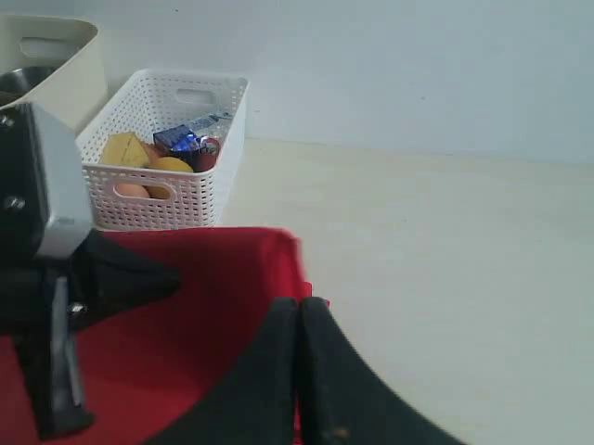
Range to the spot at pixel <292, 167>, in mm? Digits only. 584
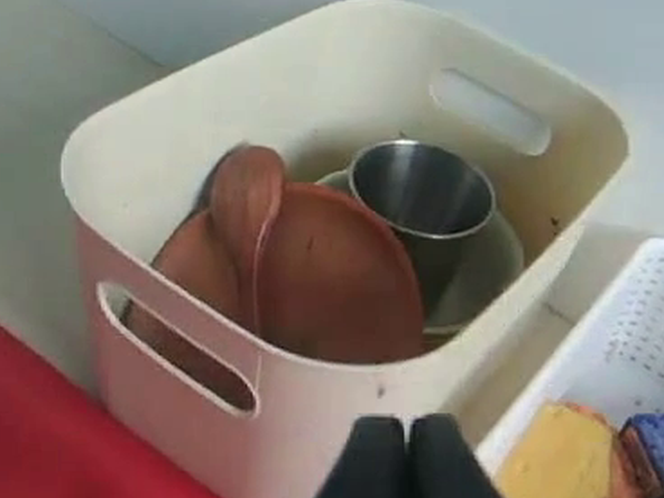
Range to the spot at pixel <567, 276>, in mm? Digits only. 507
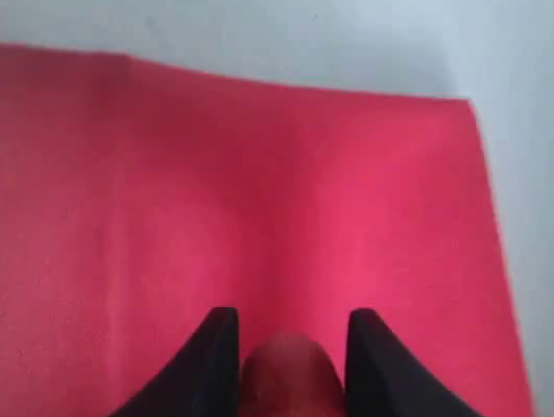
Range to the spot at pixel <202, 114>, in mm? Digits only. 173
